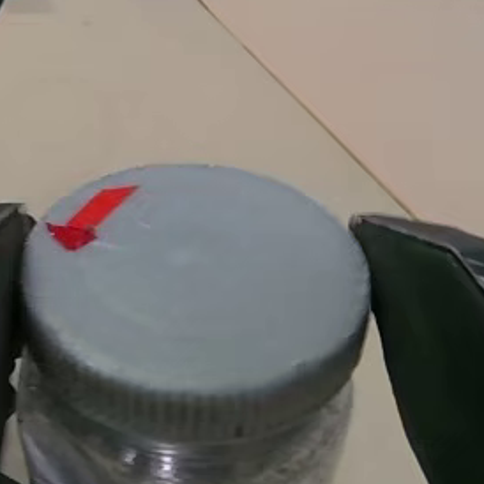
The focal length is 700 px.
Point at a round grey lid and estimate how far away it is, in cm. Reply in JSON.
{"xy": [195, 274], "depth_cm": 9.1}
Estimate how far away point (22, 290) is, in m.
0.090
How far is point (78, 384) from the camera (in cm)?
8.2
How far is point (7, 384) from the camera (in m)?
0.087
